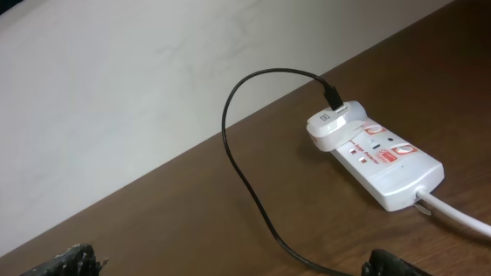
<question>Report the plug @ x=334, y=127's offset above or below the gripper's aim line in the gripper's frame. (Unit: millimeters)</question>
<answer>41 down</answer>
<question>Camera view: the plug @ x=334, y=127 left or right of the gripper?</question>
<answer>right</answer>
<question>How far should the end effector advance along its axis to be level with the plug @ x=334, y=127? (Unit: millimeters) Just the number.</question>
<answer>263</answer>
